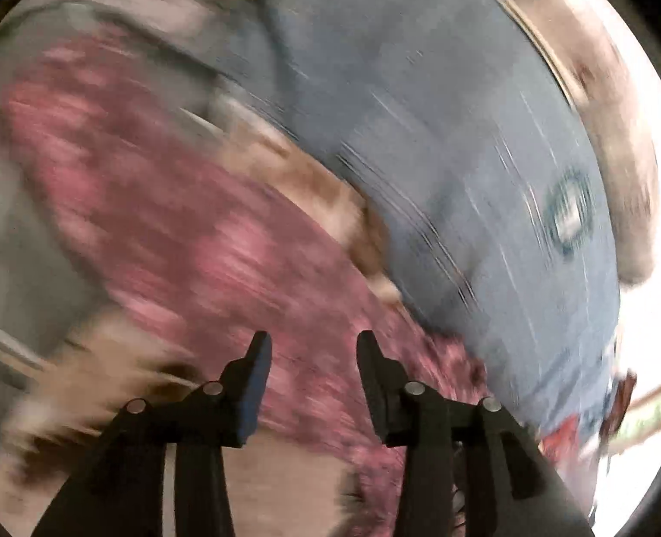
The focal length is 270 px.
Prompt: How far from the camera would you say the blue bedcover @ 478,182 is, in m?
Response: 0.296

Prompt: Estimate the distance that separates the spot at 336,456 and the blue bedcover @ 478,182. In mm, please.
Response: 353

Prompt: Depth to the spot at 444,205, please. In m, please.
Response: 0.305

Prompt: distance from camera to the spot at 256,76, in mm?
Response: 212

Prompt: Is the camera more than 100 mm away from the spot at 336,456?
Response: yes

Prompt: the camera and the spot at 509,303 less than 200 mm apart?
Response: no

